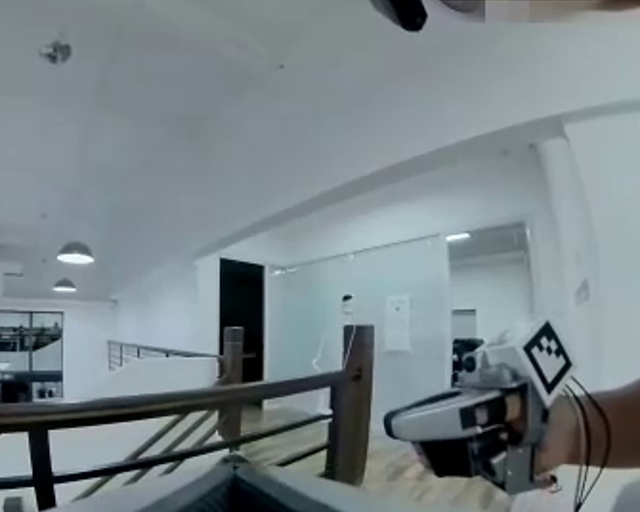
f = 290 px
- is the dark railing at (85, 411) behind the spot at (77, 205) depth-wise
Answer in JSON.
- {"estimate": false}
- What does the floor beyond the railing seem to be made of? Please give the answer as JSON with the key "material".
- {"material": "wood"}
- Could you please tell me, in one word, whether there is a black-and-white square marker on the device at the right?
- Yes
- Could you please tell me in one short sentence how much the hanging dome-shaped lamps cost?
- I'm sorry, but the photo can't show how much the lamps cost.
